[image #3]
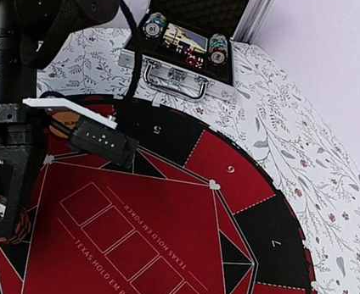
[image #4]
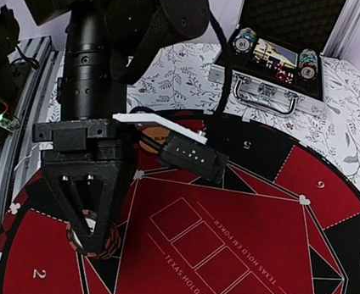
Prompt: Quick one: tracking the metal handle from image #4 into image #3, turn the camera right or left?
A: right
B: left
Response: B

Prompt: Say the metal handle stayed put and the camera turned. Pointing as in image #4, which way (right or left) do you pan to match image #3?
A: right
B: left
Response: A

